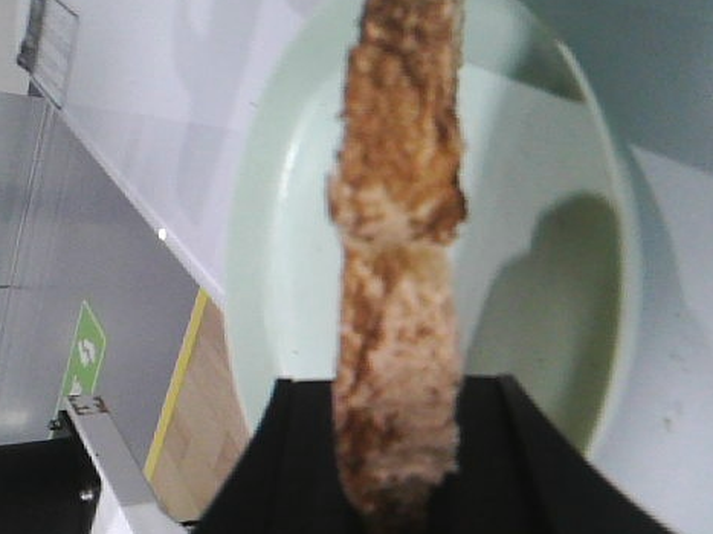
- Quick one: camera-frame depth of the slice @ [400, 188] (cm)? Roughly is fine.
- About 8 cm
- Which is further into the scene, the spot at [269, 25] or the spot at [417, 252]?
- The spot at [269, 25]
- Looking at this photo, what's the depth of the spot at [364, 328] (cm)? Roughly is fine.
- About 9 cm
